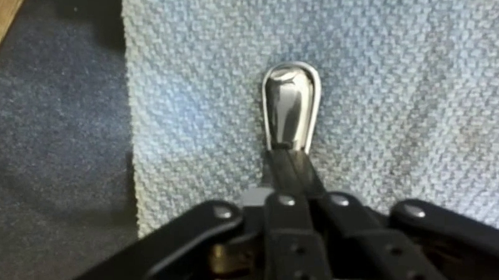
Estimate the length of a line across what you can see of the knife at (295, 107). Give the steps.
Actual size ≈ 2.1 cm
Edge pixels: (263, 105), (317, 109)
Size in pixels = √((317 - 263)² + (109 - 105)²) = 54 px
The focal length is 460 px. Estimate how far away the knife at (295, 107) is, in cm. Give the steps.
Depth = focal length · actual size / size in pixels = 460 · 2.1 / 54 = 17.9 cm
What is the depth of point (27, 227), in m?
0.194
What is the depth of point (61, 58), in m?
0.183
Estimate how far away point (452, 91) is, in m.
0.177
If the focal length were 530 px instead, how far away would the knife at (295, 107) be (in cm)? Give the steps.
Depth = focal length · actual size / size in pixels = 530 · 2.1 / 54 = 20.6 cm
